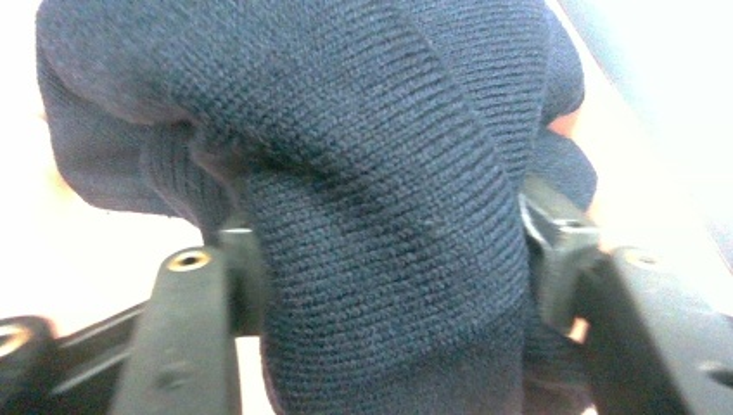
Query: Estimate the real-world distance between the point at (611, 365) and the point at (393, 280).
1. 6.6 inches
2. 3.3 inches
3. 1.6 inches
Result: 3.
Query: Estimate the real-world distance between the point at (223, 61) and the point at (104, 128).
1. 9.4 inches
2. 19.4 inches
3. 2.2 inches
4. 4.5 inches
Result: 3.
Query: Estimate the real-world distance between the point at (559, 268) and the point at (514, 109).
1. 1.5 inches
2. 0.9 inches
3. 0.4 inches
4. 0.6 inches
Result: 1.
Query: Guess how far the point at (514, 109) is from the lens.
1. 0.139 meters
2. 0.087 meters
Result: 2.
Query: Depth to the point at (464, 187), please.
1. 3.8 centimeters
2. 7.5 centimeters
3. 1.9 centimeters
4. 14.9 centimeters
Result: 2.
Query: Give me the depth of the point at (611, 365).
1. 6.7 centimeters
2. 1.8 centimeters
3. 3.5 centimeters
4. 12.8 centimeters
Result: 1.
